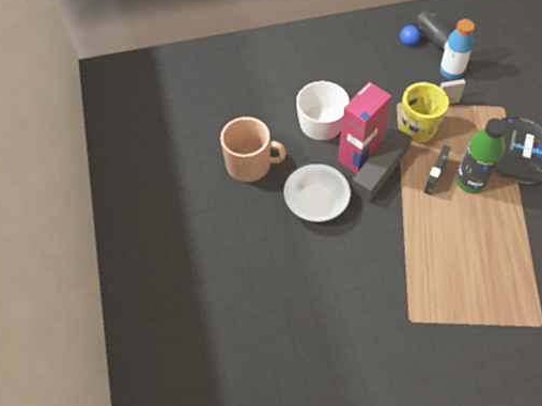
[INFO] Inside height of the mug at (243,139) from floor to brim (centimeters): 7
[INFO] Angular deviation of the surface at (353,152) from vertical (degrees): 0
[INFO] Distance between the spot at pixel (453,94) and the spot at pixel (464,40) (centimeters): 10
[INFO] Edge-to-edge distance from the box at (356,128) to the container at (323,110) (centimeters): 3
